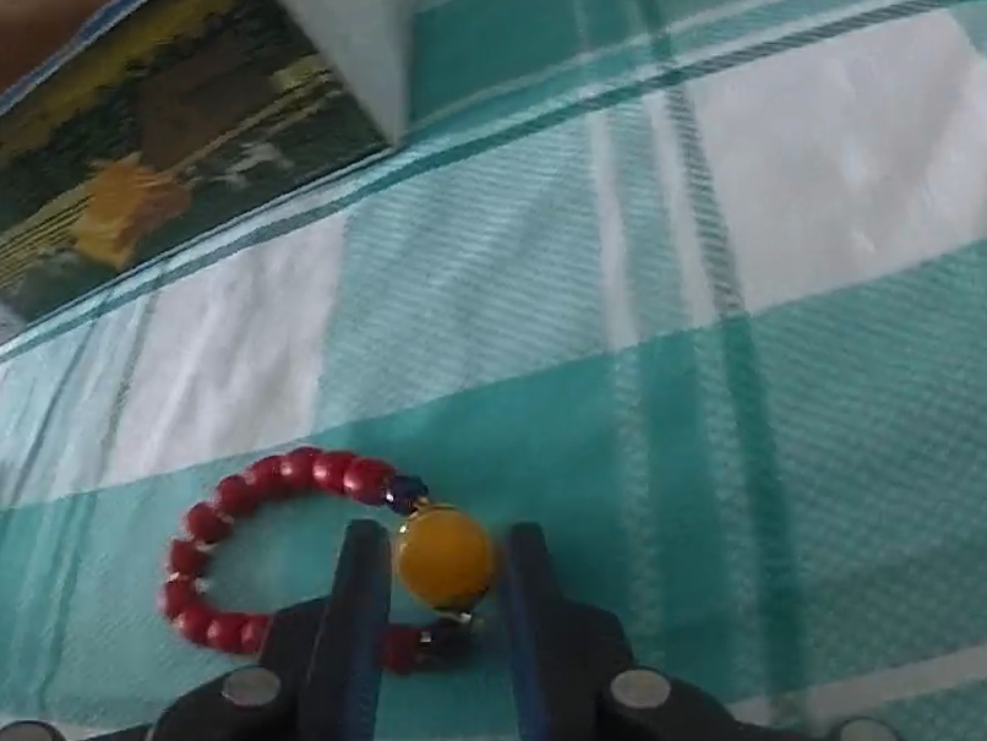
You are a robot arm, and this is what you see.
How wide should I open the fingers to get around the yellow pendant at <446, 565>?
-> 1.8cm.
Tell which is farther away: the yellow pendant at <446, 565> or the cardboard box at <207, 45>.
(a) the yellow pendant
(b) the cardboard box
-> (b) the cardboard box
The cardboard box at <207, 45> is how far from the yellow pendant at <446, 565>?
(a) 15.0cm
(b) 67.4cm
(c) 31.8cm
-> (a) 15.0cm
